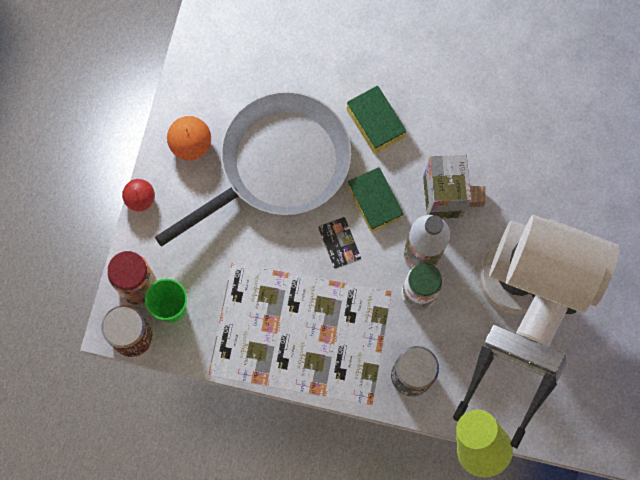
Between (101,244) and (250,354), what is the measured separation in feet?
3.19

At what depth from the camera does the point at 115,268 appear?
1.88 metres

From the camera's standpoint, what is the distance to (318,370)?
197.0 centimetres

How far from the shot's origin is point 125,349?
6.180 ft

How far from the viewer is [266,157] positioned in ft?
6.78

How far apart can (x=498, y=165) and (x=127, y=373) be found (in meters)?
1.15

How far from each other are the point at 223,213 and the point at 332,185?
0.21 meters

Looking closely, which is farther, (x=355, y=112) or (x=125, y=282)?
(x=355, y=112)

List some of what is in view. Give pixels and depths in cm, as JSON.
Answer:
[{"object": "pan", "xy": [278, 158], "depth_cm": 206.6}]

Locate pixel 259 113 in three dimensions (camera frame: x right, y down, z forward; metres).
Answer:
(-0.114, -0.238, 2.074)

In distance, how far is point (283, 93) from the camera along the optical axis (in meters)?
2.06

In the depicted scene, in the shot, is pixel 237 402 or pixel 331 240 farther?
pixel 237 402

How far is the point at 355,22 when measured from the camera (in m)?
2.14

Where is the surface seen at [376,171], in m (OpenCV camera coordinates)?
(0.104, -0.126, 2.036)

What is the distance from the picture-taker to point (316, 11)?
2147 mm

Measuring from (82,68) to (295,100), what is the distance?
3.527 feet

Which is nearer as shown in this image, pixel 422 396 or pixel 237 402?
pixel 422 396

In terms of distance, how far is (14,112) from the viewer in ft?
9.55
